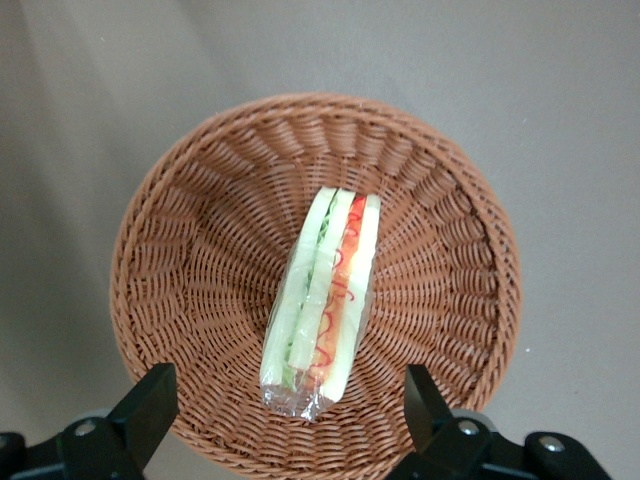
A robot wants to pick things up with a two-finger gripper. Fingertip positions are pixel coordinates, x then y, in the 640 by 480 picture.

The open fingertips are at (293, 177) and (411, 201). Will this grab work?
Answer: No

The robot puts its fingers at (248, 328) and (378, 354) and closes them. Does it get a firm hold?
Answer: Yes

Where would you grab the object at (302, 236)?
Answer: [[244, 308], [390, 349]]

